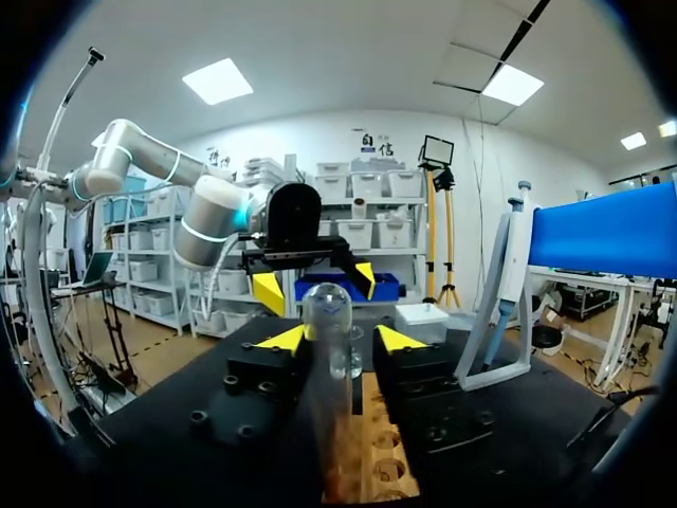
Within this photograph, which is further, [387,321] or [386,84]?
[386,84]

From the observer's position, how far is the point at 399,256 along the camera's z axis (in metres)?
2.311

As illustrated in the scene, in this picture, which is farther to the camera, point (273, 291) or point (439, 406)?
point (273, 291)

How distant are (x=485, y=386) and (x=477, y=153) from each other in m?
2.826

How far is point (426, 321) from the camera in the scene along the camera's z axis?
17.56 inches

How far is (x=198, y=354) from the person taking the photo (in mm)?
1587

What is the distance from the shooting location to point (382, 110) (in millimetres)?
2329

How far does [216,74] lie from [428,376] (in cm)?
247.3

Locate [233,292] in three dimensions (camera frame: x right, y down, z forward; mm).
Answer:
(-1021, 423, 1879)

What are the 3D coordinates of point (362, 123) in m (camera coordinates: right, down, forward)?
(0.230, -1.459, 2.342)

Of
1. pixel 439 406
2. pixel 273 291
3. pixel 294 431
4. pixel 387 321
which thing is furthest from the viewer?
pixel 387 321

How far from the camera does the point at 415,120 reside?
2.302 meters

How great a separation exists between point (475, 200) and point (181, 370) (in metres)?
2.797

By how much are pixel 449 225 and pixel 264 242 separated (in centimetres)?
188.9

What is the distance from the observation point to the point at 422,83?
174.1cm

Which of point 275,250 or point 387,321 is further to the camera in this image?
point 387,321

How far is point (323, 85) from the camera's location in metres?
1.877

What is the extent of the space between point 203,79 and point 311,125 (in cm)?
140.8

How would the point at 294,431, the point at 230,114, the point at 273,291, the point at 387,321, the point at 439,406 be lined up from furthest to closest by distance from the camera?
the point at 230,114 → the point at 387,321 → the point at 294,431 → the point at 273,291 → the point at 439,406

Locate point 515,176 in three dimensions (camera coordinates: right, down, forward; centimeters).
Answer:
(230.3, -94.5, 220.3)

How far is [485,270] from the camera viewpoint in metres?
2.206

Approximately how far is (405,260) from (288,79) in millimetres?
2265

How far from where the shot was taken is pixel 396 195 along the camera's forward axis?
5.908ft
